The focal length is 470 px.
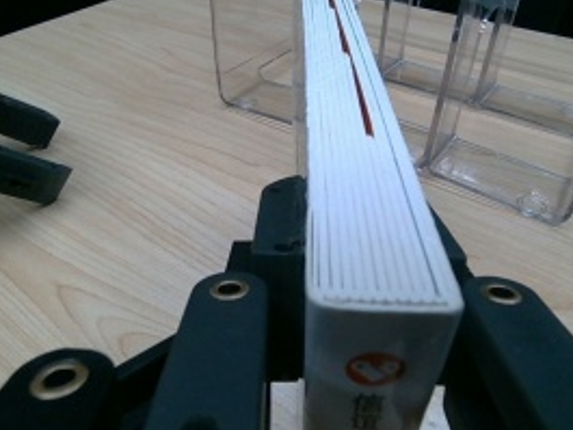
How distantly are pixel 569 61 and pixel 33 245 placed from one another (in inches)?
17.06

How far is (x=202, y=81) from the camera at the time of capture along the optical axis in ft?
1.25

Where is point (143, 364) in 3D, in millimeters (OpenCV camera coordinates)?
(-21, 22, 69)

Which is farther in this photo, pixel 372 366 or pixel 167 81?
pixel 167 81

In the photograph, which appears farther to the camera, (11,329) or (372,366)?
(11,329)

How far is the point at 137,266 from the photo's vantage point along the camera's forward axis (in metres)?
0.23

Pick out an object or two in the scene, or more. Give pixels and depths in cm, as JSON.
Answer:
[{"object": "rack", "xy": [491, 83], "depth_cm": 34.5}, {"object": "book", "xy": [362, 193], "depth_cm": 7.5}]

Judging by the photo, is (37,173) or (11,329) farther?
(37,173)

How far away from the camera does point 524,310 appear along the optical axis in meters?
0.07

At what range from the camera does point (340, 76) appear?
115mm

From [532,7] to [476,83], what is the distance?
1595 millimetres

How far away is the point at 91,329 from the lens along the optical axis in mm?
205

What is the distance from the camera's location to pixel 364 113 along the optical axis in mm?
96

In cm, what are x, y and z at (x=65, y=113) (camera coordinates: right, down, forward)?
(-16.0, -7.4, 34.4)

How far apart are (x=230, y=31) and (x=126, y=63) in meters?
0.13

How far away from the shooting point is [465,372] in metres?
0.07

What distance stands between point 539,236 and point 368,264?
21.4 cm

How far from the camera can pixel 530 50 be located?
0.42 meters
